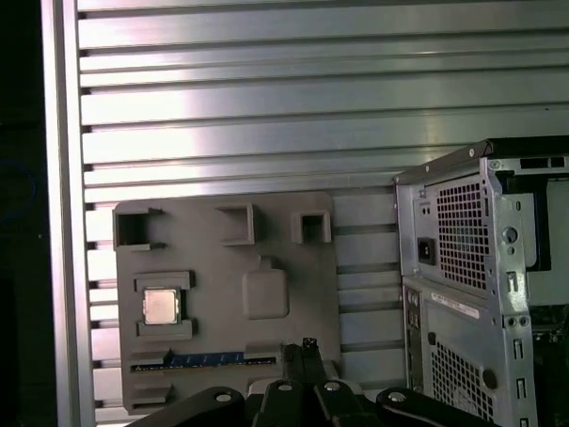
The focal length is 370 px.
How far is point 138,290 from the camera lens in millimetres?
362

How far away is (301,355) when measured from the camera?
148 millimetres

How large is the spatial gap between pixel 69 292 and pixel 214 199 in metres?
0.178

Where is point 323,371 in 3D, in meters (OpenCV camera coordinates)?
(0.014, 0.056, 0.131)

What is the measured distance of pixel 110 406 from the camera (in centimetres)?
37.0

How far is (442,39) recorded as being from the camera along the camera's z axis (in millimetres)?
398

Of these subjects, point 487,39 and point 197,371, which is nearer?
point 197,371

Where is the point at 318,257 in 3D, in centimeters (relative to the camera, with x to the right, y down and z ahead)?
(3.4, 4.4, 37.9)

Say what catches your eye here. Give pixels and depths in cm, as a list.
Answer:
- grey holder block (308, 294): 37.7 cm
- open black computer case (467, 265): 27.5 cm
- cpu (162, 305): 35.7 cm

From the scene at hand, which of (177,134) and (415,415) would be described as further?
(177,134)

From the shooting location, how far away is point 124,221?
13.56 inches

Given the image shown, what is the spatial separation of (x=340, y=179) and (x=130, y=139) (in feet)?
0.729

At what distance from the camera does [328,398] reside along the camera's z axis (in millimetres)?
103

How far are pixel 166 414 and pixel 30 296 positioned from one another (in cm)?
138.5

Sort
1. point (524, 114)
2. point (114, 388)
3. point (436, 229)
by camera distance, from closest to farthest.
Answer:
point (436, 229) → point (114, 388) → point (524, 114)

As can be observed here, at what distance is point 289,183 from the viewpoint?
1.265 feet

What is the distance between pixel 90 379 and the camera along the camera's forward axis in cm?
37.1

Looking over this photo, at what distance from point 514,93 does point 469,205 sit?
0.210 m
